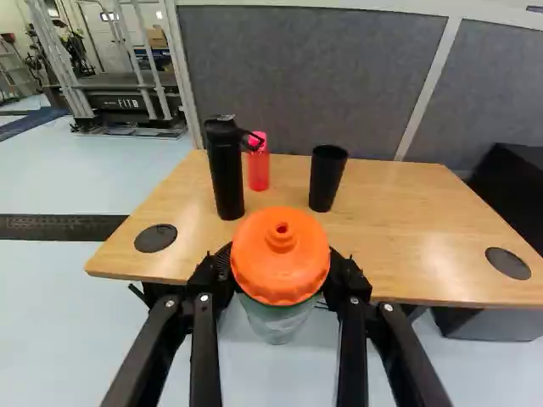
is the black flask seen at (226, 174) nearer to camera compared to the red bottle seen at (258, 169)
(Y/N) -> Y
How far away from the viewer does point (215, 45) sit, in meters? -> The camera is 0.648 m from point (215, 45).
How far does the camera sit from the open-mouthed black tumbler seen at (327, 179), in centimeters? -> That's 50.2 cm.
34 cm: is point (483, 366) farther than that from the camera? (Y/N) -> Y
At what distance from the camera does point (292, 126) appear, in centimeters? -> It's 80.1 cm away.
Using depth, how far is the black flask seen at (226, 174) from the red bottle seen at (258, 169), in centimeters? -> They're about 17.3 cm apart.
